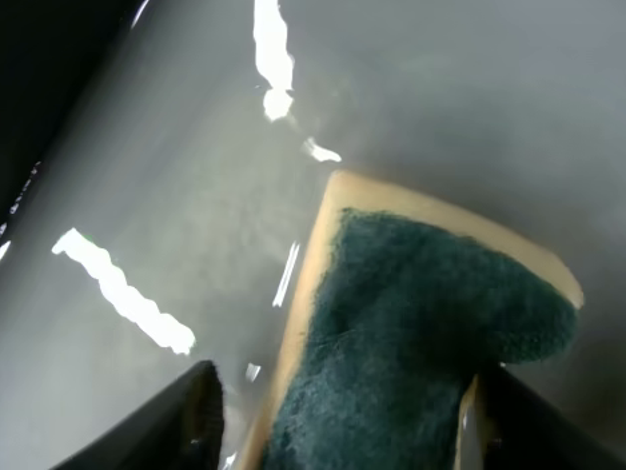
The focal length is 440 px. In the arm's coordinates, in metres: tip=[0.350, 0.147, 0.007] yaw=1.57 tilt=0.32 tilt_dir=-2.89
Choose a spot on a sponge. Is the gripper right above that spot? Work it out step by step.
Sponge: pixel (415, 325)
Spot straight below the gripper: (344, 384)
Gap right in the image ~ 0.014 m
Gap up in the image ~ 0.018 m
Image right, in the arm's axes = (cos(yaw), sin(yaw)) = (cos(1.57), sin(1.57)) = (0.001, 1.000)
Image up, in the arm's axes = (-sin(yaw), cos(yaw)) = (-1.000, 0.001)
Move = gap right * image right + gap up * image up = 0.014 * (0.001, 1.000) + 0.018 * (-1.000, 0.001) = (-0.018, 0.014) m
Target = tip + move = (0.350, 0.147) + (-0.018, 0.014) = (0.332, 0.161) m
Length of the move = sqrt((-0.018)**2 + 0.014**2) = 0.023 m
Lined up (within 0.02 m)? 0.023 >= 0.02, so no
